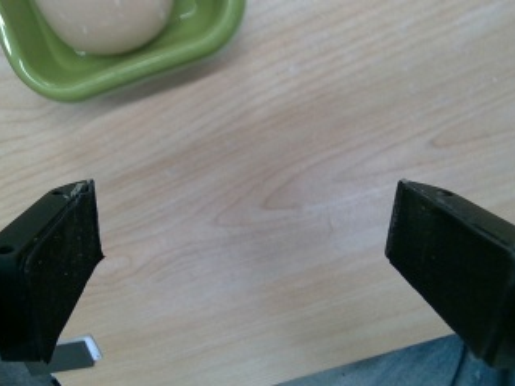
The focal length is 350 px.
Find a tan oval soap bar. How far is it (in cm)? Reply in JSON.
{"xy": [103, 28], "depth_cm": 13.3}
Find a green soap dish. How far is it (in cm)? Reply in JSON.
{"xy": [66, 76], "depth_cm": 14.0}
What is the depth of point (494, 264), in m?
0.066
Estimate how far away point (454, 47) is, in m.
0.160
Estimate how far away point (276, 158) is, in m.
0.181
